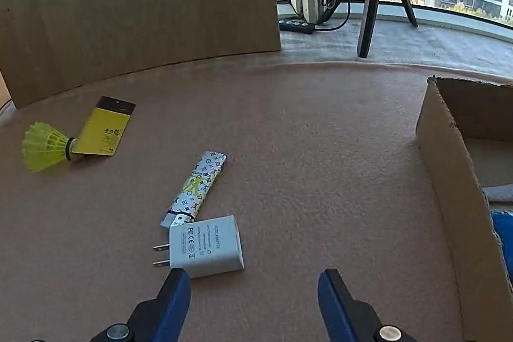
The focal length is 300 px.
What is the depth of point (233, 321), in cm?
17.8
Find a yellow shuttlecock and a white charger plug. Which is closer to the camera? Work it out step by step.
Yellow shuttlecock: at (43, 147), depth ≈ 27.1 cm
White charger plug: at (206, 248), depth ≈ 18.7 cm
Depths: 18.7 < 27.1
Answer: white charger plug
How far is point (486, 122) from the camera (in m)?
0.21
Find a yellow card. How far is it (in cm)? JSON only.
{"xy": [106, 128], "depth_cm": 30.6}
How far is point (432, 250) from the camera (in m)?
0.18
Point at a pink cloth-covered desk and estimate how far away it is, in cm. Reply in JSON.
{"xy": [300, 135], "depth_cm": 26.5}
